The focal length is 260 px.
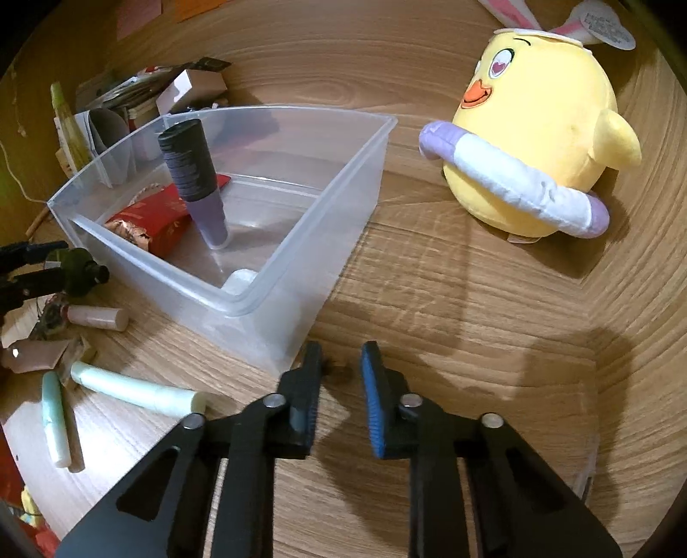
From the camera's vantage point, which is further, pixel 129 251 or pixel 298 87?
pixel 298 87

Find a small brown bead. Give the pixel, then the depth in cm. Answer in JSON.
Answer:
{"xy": [341, 372], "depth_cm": 12.5}

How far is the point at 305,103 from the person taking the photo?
10.77 inches

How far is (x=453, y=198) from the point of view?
21.7 cm

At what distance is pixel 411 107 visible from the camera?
0.24 meters

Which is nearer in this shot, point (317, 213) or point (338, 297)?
point (317, 213)

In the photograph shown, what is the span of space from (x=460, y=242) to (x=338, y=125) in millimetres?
124

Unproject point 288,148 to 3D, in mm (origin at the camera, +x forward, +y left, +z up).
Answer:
(195, 41, 112)

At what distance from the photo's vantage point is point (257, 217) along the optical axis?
0.20 m

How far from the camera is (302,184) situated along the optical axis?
0.723 feet

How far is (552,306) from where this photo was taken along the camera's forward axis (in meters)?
0.14

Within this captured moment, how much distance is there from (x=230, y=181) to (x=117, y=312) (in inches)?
6.43

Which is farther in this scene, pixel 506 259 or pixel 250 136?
pixel 250 136

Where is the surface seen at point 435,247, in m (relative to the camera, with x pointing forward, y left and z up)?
(0.178, -0.068, 0.027)

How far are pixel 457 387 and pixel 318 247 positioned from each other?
0.10 meters

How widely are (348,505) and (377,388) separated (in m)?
0.06

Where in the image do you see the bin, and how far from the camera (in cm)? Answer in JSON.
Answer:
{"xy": [300, 240], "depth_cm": 7.9}

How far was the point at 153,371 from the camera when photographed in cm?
11.9

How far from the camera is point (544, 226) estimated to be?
133 millimetres
